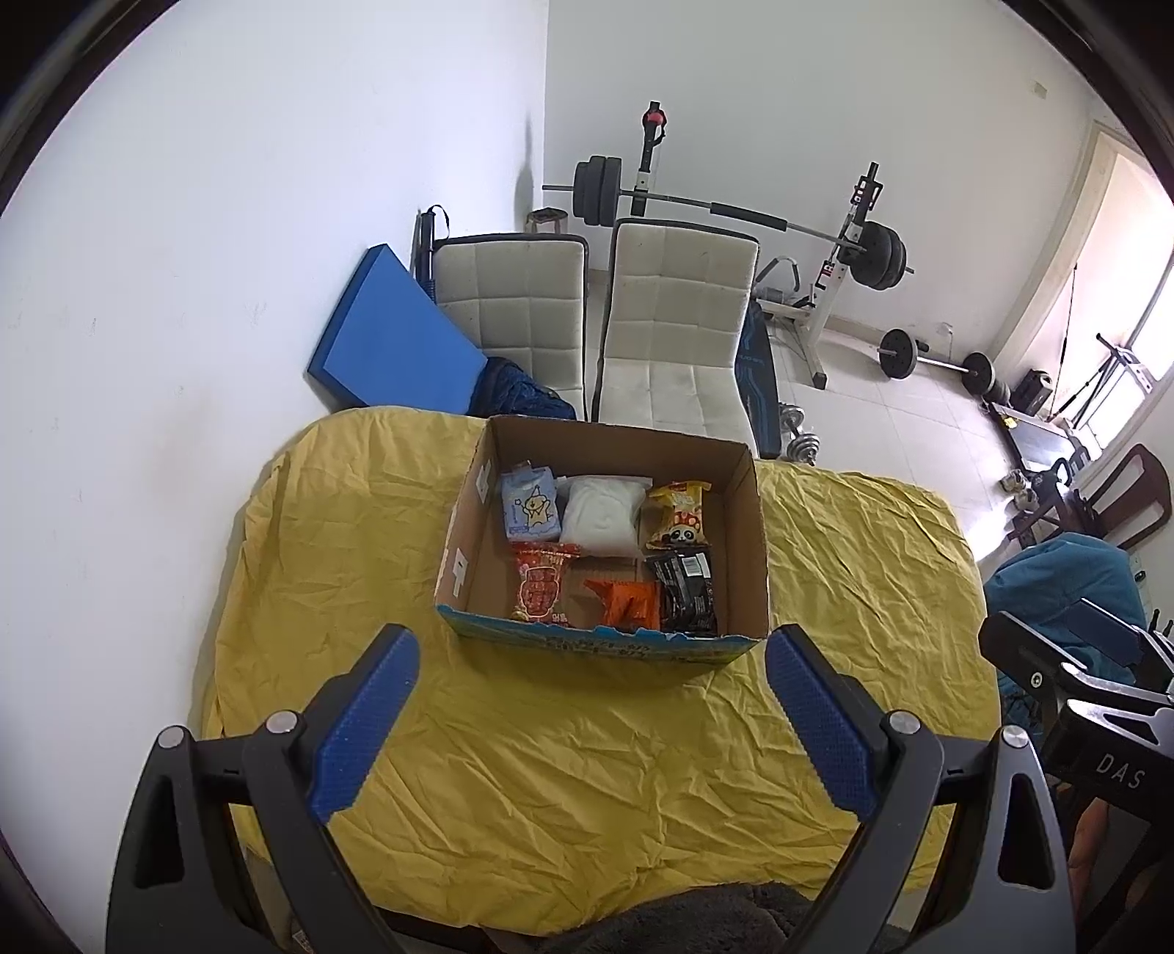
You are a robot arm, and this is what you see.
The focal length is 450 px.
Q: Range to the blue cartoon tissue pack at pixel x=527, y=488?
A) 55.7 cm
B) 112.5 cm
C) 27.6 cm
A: A
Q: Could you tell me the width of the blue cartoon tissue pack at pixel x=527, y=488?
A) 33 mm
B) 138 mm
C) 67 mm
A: C
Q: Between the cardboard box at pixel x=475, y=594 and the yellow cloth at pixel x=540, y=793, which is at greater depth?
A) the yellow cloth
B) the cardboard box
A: B
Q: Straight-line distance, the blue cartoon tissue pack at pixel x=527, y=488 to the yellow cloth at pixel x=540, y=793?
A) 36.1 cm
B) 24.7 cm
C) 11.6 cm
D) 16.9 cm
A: A
